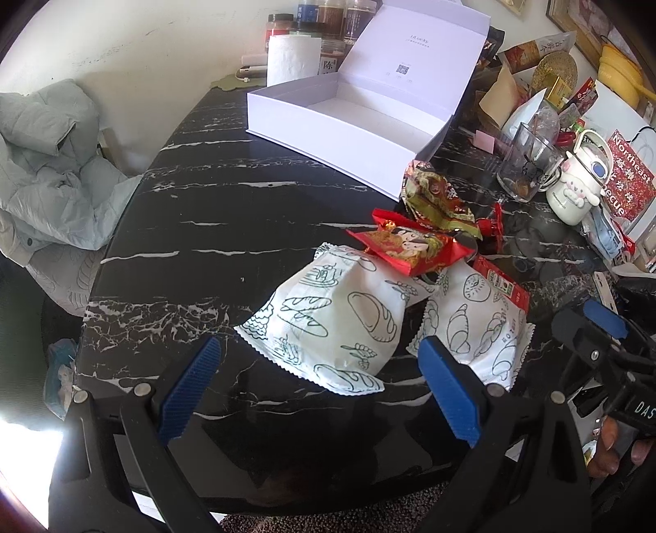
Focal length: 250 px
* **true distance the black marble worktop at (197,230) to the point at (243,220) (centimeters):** 4.2
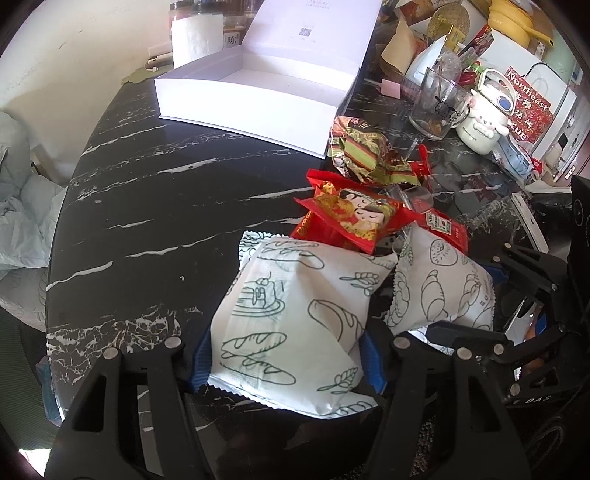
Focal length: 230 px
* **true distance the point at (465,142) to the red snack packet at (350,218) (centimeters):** 43.0
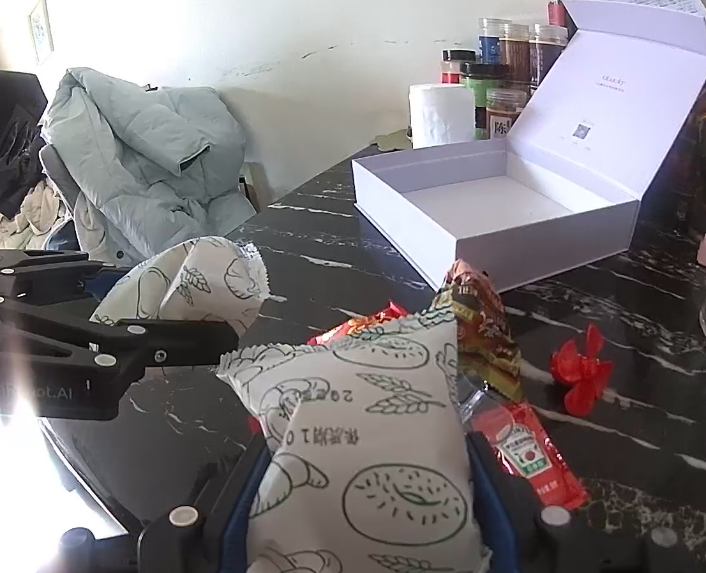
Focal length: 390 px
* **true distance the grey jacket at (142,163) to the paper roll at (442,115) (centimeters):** 67.7
